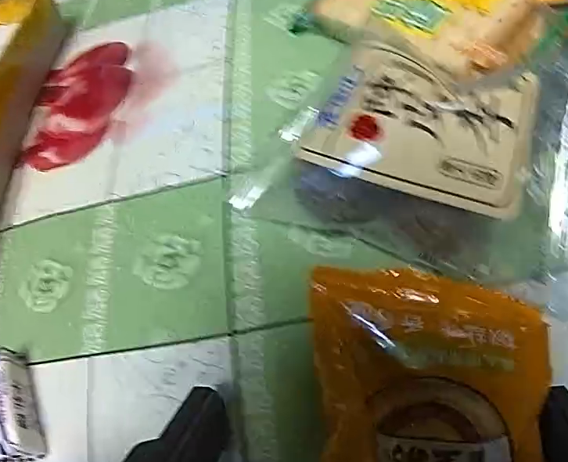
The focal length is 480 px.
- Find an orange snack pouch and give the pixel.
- x=429, y=448
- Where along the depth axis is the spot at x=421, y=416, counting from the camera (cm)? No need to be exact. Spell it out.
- nine centimetres
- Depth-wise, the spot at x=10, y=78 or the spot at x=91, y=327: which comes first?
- the spot at x=91, y=327
